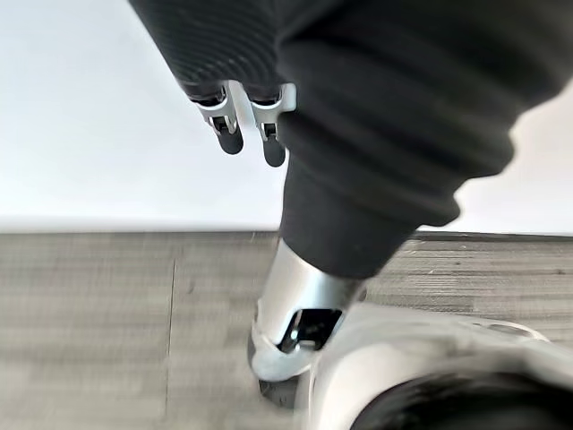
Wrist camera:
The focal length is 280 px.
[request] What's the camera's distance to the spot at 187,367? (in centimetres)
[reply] 51.6 cm
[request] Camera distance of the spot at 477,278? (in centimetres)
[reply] 55.5 cm
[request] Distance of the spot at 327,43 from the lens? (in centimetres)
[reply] 4.2 cm
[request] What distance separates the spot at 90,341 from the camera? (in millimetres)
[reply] 516 mm
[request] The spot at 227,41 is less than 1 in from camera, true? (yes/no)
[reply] no
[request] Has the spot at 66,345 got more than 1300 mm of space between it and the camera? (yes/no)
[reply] no
